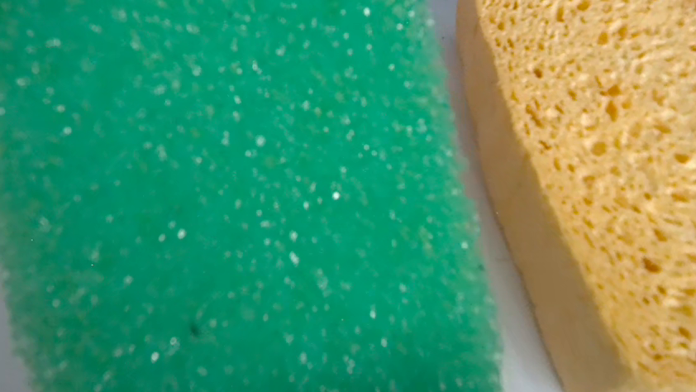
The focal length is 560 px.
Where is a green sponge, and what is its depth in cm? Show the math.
Pixel: (176, 7)
Edge pixels: (5, 297), (460, 189)
Size in pixels = √((460 − 5)² + (297 − 189)²) = 468 px
Real size ≈ 6.6 cm
Depth = focal length × real size / size in pixels = 560 × 6.6 / 468 = 7.9 cm
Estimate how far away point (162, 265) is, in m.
0.076
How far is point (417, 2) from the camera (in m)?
0.086
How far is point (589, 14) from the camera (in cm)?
13.5
